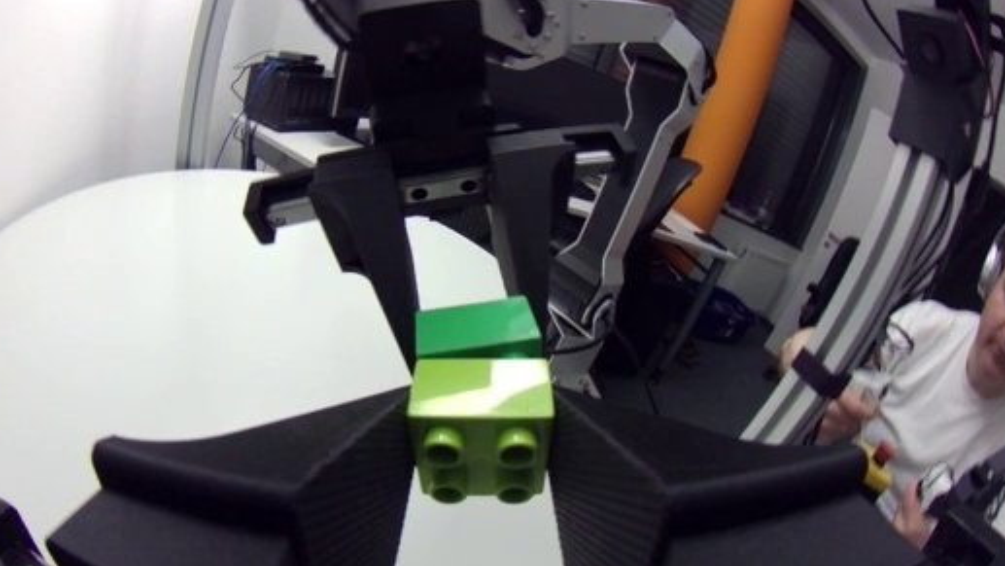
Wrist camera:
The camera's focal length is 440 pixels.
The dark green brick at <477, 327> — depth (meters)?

0.107 m

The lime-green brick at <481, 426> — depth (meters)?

0.089 m

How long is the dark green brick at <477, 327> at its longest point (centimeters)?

3.0 cm

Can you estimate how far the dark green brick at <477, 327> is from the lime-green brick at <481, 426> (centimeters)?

2.7 cm

